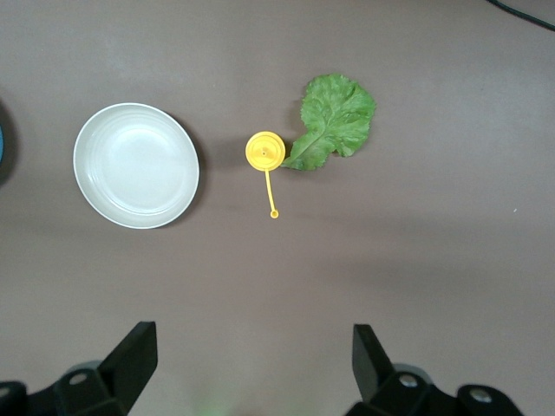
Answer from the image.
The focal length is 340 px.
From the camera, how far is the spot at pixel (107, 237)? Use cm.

It's roughly 57.7 cm from the lens.

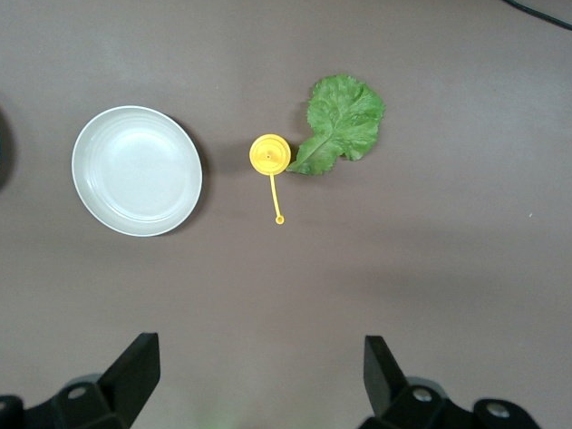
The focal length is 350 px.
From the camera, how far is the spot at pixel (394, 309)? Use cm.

It's roughly 59.8 cm from the lens.

